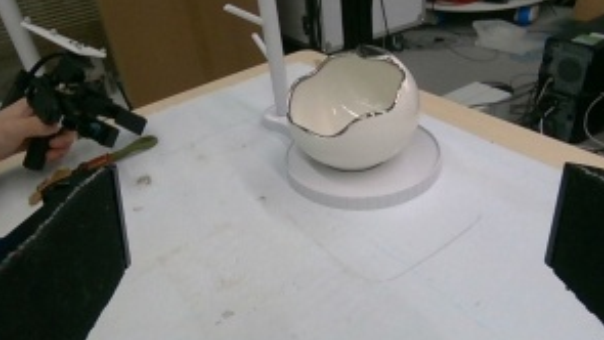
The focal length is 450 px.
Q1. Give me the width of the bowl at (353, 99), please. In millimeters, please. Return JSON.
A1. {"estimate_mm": 130}

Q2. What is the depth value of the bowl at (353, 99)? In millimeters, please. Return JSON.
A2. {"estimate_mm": 488}

